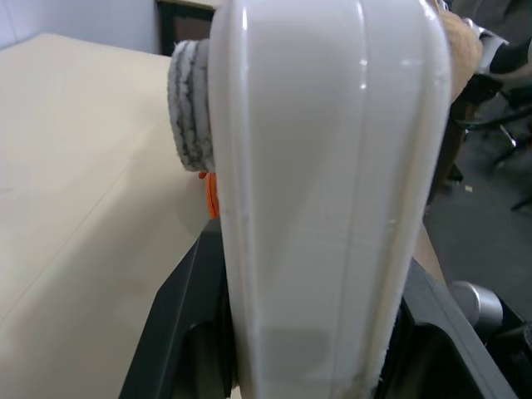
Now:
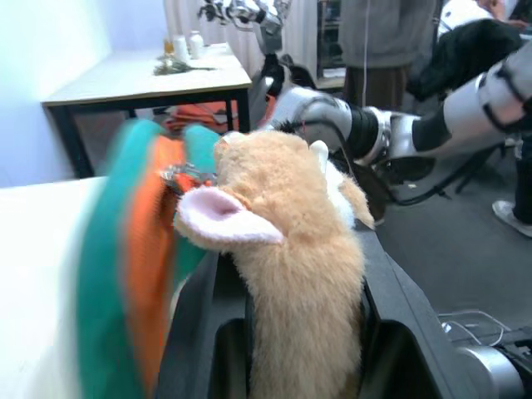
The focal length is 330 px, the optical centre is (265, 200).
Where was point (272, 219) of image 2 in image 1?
out of view
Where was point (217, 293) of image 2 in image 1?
on the gripper
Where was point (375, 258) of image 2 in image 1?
on the gripper
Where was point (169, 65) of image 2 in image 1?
out of view
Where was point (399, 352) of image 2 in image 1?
on the gripper
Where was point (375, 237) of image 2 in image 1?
on the gripper
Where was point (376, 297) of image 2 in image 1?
on the gripper
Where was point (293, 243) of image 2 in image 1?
out of view
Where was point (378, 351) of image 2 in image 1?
on the gripper
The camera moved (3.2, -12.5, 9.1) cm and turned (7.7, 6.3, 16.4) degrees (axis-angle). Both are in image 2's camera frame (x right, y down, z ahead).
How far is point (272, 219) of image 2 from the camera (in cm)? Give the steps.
Match in image 1: out of view, so can't triangulate
Estimated depth ≈ 6.8 cm
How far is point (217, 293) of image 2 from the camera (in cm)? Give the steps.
Match in image 1: it moves with the camera, so can't triangulate
Estimated depth ≈ 6.2 cm
